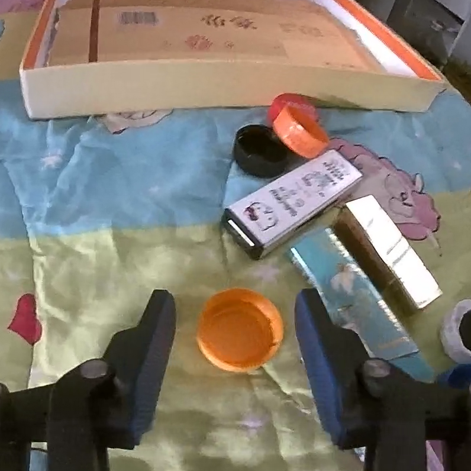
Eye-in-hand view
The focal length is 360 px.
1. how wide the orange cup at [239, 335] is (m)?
0.030 m
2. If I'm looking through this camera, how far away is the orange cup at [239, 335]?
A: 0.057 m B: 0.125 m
B
